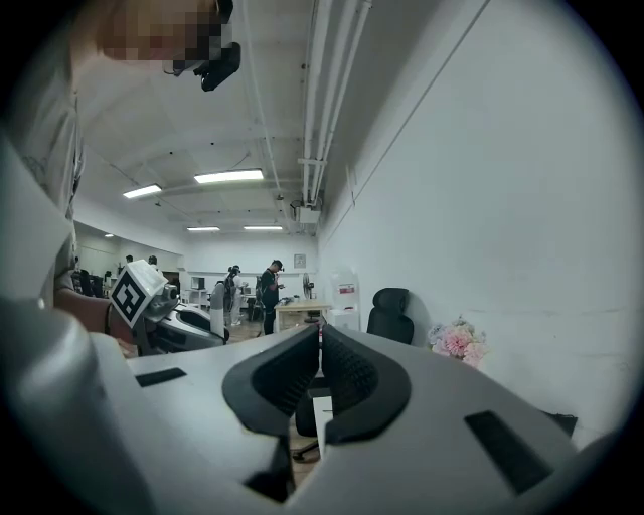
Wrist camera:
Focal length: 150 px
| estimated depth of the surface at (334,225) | 291.0 cm |
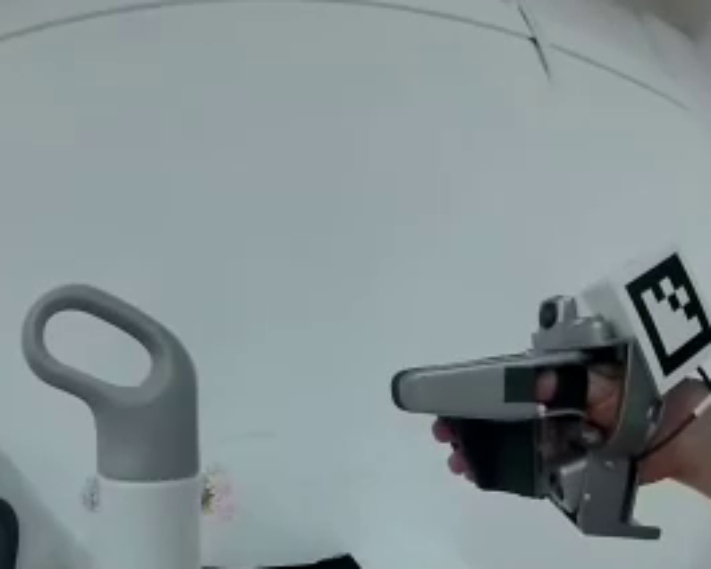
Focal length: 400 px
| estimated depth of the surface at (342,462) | 85.6 cm |
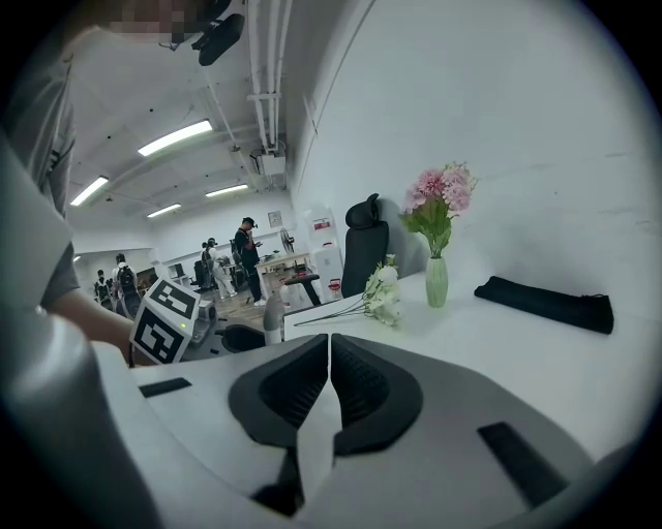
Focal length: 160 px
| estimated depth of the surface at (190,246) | 415.1 cm |
